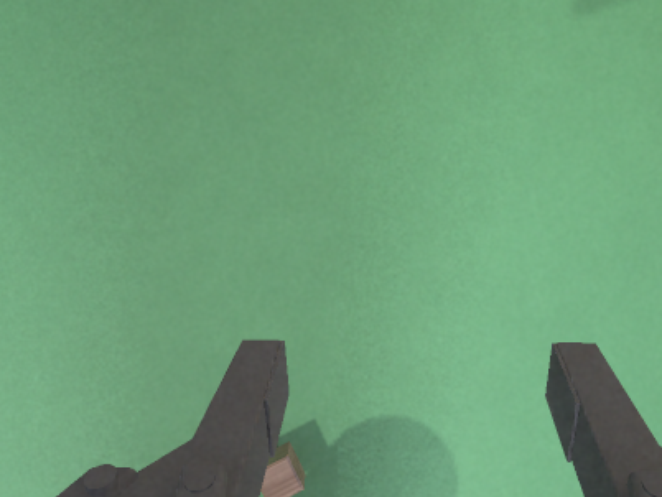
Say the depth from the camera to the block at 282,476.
The camera is 30.9 centimetres from the block at 282,476.

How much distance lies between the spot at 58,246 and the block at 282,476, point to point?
The distance is about 16.6 centimetres.

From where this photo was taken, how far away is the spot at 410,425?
About 32.9 centimetres from the camera.

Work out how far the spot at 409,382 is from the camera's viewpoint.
Estimated at 32.7 centimetres.

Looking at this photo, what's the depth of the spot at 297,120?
Maybe 31.3 centimetres.

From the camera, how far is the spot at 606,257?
About 32.3 centimetres from the camera.

